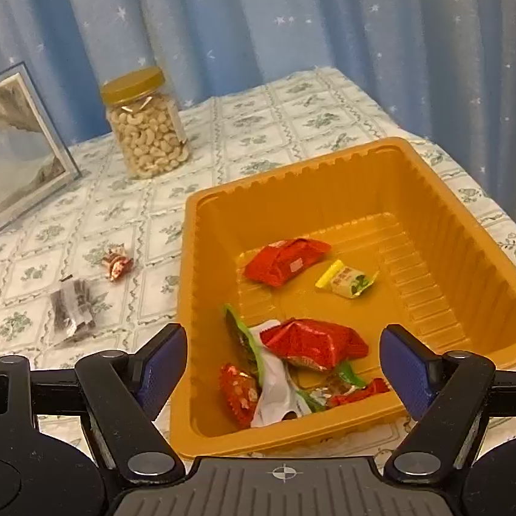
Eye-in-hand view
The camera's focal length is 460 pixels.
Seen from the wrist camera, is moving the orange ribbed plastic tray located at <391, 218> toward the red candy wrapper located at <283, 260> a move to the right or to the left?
Left.
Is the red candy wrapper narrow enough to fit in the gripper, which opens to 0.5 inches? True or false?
False.
